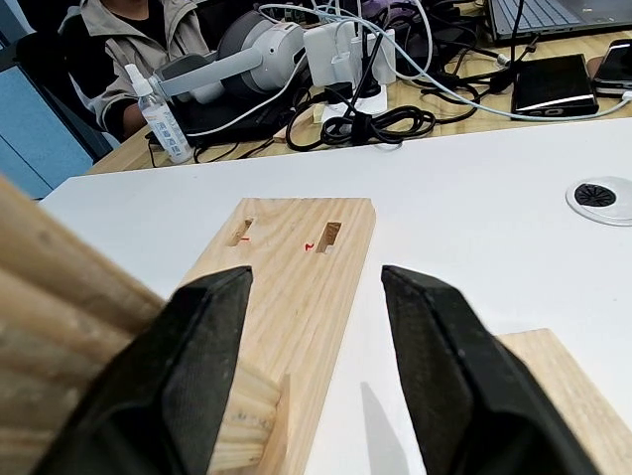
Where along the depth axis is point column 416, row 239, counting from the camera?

0.253 meters

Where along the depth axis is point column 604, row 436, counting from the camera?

0.119 meters

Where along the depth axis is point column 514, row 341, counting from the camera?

0.158 meters

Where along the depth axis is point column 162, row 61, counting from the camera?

0.978 meters

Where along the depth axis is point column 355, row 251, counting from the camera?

0.231 meters

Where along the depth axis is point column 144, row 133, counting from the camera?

0.692 meters

